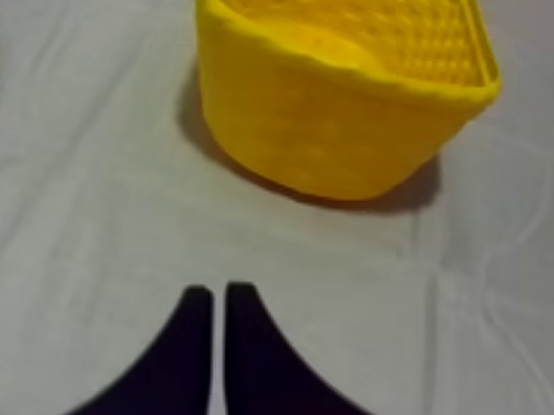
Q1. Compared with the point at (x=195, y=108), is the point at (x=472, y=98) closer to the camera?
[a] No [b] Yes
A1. b

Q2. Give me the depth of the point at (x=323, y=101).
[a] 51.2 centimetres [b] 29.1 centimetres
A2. b

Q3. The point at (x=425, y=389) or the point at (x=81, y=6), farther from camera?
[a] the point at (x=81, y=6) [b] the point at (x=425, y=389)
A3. a

